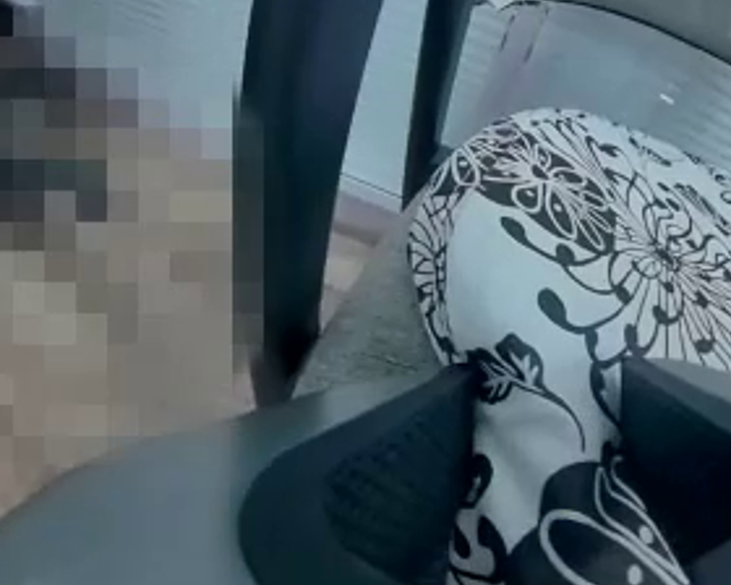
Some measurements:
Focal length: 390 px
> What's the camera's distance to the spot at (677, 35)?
Approximately 19.3 cm
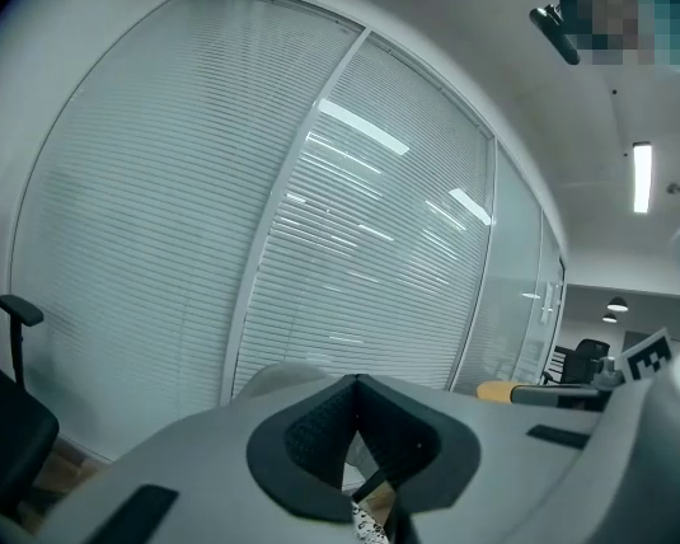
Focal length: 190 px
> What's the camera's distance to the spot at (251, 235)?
Approximately 52.4 cm
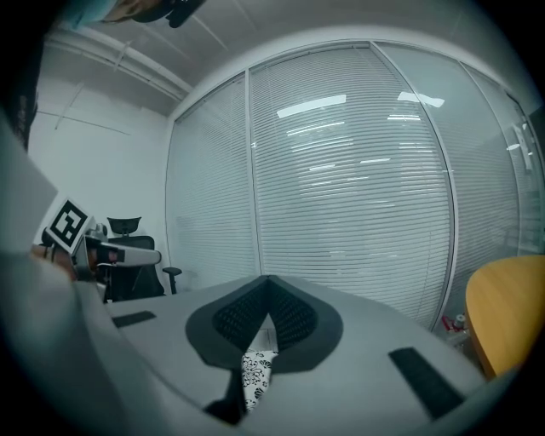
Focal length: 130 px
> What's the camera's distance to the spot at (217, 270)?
Approximately 78.4 cm
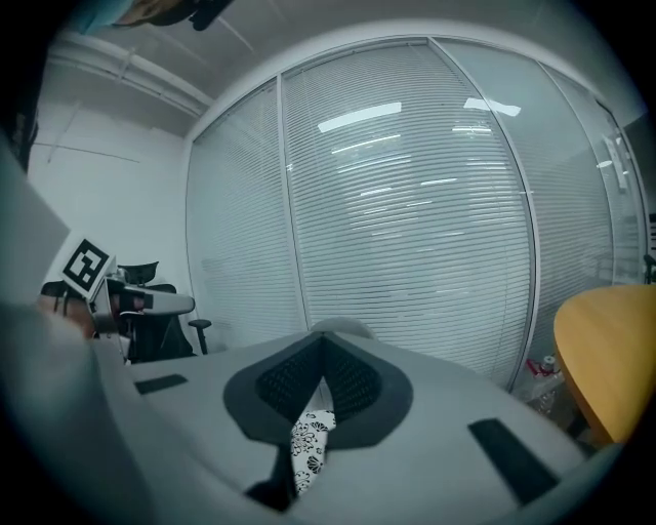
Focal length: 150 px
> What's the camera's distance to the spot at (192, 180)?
Approximately 90.3 cm
